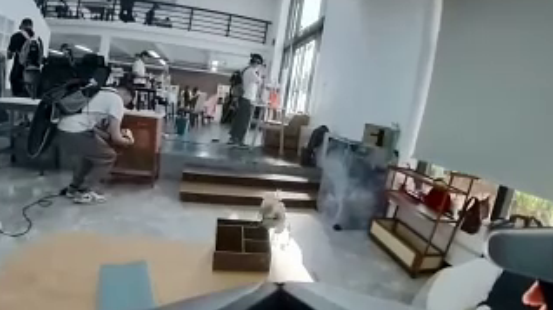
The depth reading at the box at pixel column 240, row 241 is 0.882 m.
